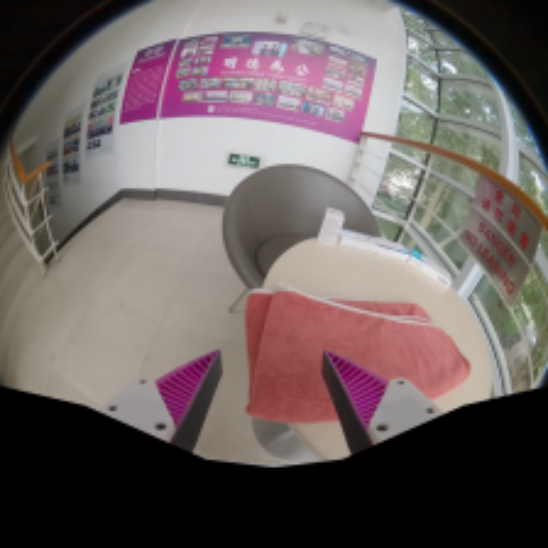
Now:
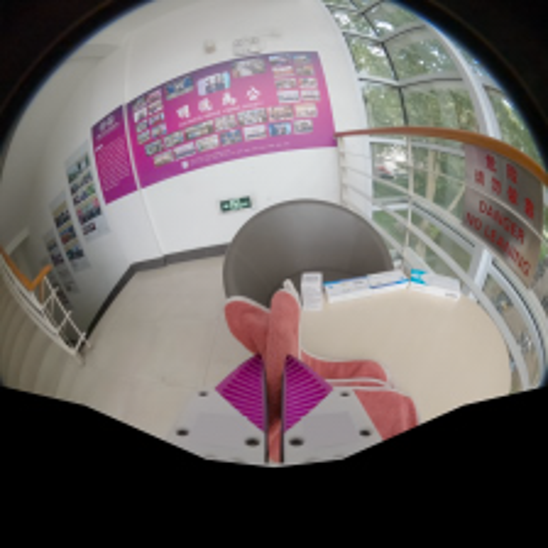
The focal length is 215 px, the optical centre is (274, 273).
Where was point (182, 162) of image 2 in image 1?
[209, 106]
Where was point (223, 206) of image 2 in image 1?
[231, 159]
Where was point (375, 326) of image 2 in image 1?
[380, 274]
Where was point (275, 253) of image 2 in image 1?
[278, 206]
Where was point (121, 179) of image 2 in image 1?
[143, 104]
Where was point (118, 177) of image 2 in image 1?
[142, 101]
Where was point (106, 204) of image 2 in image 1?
[119, 124]
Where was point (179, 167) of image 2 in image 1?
[204, 109]
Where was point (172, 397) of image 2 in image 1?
[126, 326]
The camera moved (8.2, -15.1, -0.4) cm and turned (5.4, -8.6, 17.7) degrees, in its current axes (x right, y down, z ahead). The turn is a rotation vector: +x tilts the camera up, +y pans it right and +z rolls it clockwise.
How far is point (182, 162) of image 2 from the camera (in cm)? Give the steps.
In image 1: (209, 106)
Lens distortion: too large to triangulate
Depth ≈ 187.3 cm
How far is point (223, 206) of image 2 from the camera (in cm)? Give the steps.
In image 1: (231, 159)
Lens distortion: too large to triangulate
Depth ≈ 218.1 cm
